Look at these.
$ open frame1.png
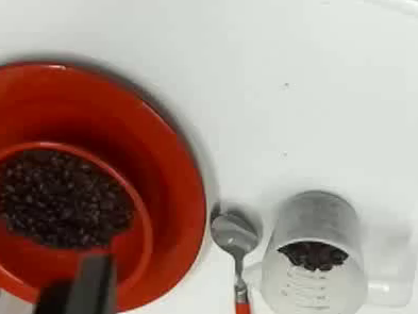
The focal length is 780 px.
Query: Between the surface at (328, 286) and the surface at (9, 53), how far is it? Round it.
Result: Approximately 33 centimeters
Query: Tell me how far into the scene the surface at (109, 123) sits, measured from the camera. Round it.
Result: Approximately 65 centimeters
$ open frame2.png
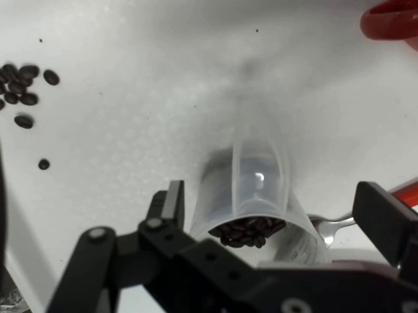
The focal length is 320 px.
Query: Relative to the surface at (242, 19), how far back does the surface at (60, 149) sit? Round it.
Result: Approximately 4 centimeters
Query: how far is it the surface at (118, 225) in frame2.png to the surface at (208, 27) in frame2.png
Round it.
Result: Approximately 17 centimeters
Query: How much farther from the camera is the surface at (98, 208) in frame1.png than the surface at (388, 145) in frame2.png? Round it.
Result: 43 centimeters
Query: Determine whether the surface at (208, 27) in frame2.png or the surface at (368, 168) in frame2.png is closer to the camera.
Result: The surface at (208, 27) in frame2.png
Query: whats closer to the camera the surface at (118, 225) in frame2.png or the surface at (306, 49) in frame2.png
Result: The surface at (306, 49) in frame2.png
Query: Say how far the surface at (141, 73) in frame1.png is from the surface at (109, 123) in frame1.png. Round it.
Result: Approximately 5 centimeters
